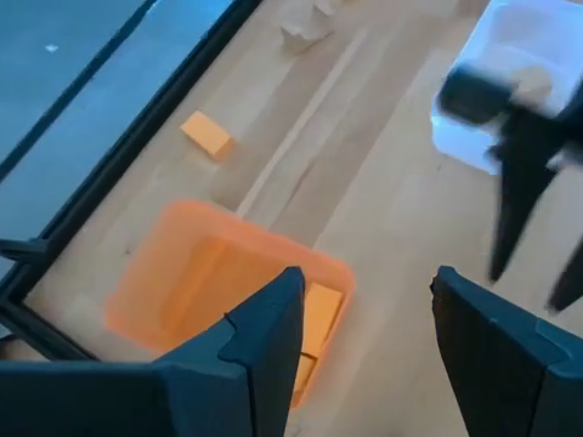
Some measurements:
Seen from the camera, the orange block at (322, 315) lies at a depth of 14 in.
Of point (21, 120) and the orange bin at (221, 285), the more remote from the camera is point (21, 120).
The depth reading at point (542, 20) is 16 in.
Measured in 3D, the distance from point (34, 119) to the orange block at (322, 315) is 75 in.
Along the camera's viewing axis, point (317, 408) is 13 in out.
